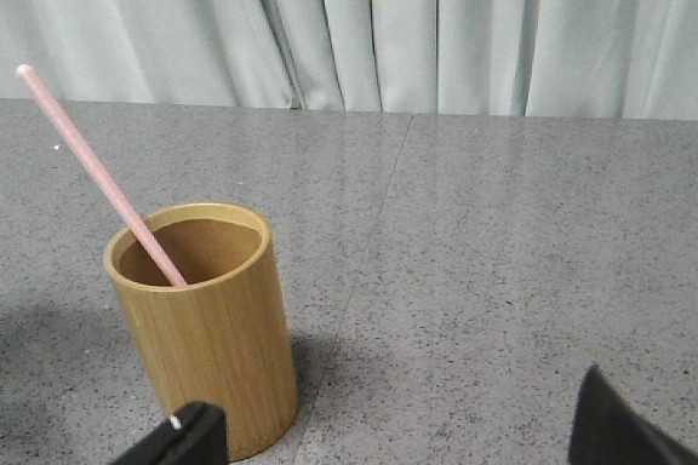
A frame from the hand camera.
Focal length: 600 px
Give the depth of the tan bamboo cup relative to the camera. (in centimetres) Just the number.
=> 29.8
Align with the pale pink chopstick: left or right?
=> left
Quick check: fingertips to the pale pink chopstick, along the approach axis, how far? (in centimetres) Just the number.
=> 19.9
